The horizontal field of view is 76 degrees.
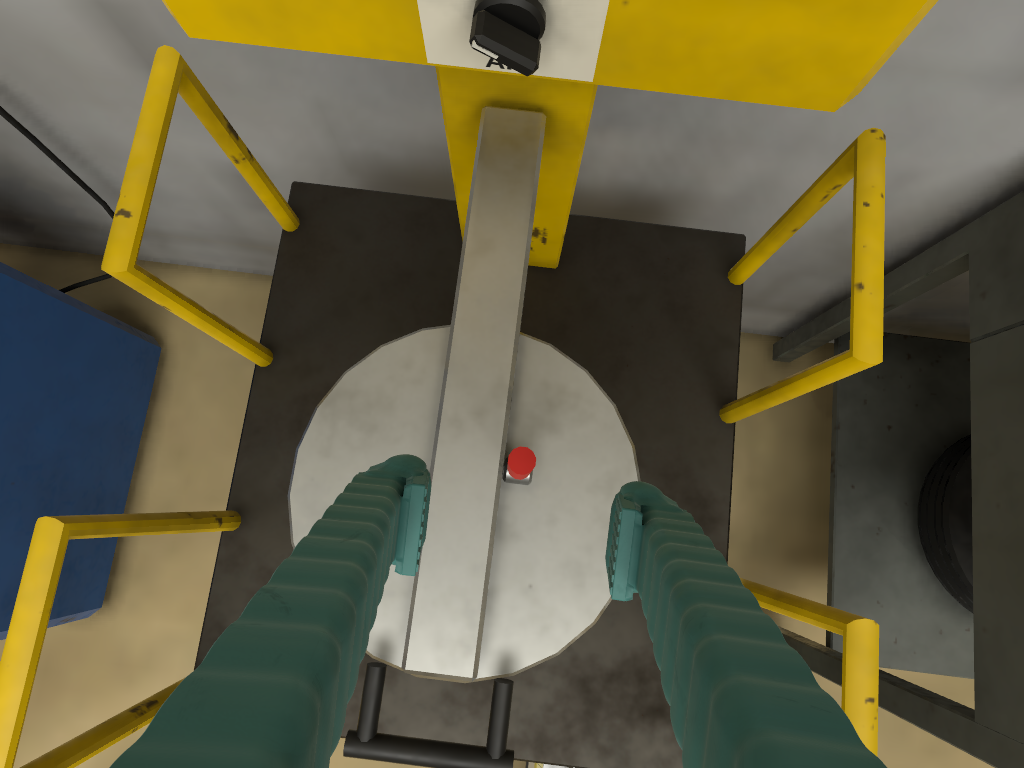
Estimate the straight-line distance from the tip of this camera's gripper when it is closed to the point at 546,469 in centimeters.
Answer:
18.3

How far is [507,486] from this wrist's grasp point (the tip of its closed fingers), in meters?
0.180

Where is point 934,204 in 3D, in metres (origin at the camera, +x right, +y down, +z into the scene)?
(0.615, -0.261, 0.947)

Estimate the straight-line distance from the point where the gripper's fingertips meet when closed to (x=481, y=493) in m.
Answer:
0.151

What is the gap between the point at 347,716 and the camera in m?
0.732

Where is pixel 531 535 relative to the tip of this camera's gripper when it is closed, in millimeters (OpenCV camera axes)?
(11, 46, 173)

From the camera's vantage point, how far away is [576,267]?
83.6 cm

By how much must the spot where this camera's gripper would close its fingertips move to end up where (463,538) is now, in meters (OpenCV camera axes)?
(-0.036, 0.041, 0.143)

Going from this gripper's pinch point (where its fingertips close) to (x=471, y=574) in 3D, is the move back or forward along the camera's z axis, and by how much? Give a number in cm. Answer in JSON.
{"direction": "forward", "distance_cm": 13.8}

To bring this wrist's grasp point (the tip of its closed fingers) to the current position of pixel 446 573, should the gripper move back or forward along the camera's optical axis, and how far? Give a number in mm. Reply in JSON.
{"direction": "forward", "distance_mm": 138}

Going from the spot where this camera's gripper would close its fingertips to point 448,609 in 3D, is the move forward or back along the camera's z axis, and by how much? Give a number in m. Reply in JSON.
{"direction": "forward", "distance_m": 0.134}

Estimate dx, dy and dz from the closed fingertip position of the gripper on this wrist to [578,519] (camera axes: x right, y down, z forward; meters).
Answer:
(0.045, 0.035, 0.175)

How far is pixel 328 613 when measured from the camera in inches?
5.21

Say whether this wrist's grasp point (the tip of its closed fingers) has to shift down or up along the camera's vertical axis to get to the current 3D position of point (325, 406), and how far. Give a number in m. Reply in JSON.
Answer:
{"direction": "up", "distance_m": 0.046}

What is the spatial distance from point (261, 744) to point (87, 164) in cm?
136.1

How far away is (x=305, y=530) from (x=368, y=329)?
391mm

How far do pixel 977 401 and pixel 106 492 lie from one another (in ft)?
5.393

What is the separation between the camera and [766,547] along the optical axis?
1.543m

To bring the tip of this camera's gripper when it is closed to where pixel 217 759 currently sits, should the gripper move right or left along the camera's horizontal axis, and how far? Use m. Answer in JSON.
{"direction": "left", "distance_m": 0.040}

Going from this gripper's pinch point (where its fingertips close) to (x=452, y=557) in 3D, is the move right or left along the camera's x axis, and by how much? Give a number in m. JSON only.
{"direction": "left", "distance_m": 0.043}
